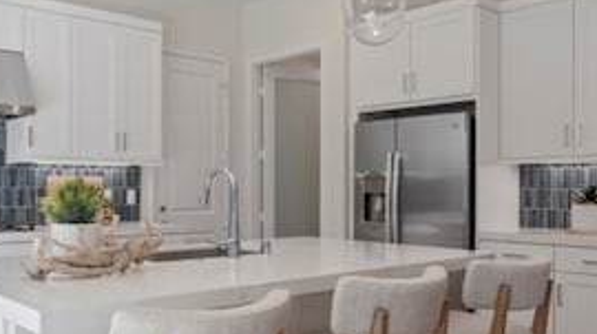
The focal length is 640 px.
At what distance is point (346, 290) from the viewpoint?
1791mm

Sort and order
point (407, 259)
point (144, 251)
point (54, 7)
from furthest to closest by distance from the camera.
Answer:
point (54, 7) → point (407, 259) → point (144, 251)

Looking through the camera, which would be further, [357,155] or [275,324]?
[357,155]

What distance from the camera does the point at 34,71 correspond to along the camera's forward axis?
3.92 meters

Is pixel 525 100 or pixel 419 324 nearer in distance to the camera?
pixel 419 324

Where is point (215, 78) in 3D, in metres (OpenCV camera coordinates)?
(-0.74, -0.77, 5.60)

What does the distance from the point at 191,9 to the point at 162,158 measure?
1.38 m

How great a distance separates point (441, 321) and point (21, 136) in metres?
2.95

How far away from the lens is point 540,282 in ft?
8.24

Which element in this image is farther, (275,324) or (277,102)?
(277,102)

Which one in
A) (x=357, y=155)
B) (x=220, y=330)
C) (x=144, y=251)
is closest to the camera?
(x=220, y=330)

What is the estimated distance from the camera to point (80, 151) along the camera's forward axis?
420cm

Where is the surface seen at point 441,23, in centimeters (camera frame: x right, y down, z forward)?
(90, -96, 473)

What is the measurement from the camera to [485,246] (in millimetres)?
4460

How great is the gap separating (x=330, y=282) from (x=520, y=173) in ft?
10.6

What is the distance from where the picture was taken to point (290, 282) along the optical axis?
1.94 meters

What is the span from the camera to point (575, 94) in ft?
14.6

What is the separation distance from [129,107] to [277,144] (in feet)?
6.39

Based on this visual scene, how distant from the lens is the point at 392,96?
4917 millimetres

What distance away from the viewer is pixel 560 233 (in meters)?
4.37

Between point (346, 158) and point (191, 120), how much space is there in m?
1.29

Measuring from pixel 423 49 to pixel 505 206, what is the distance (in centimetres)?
121

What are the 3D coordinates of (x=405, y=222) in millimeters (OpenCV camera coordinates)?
(695, 391, 4744)
